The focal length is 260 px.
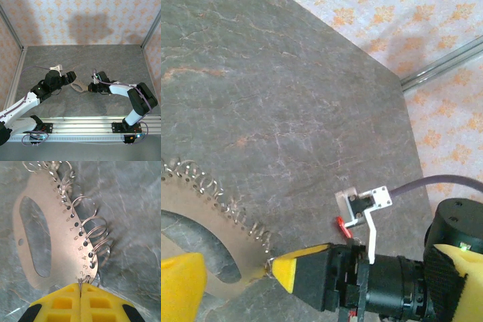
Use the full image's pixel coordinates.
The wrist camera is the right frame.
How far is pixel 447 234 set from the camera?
0.700 feet

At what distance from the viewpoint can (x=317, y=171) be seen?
43.1 centimetres

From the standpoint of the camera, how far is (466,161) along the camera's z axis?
714 mm

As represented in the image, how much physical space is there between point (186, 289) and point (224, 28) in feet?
1.294

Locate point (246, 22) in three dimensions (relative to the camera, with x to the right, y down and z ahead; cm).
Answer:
(-12.1, -22.2, 41.6)

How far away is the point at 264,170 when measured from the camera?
0.355 metres

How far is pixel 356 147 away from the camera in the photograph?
0.535 metres

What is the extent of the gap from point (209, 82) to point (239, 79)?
0.161 feet

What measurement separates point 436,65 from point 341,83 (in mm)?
390

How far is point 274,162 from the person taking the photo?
0.372m

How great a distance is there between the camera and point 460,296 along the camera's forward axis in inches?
2.92

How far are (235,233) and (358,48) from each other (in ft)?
1.905

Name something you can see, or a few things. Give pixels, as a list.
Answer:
- red fleck (341, 226)

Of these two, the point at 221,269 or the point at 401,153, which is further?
the point at 401,153

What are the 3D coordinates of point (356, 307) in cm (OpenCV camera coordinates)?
(3.0, 12.7, 22.8)

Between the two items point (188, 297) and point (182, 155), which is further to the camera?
point (182, 155)

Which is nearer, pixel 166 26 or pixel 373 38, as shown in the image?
pixel 166 26

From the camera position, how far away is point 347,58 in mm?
629
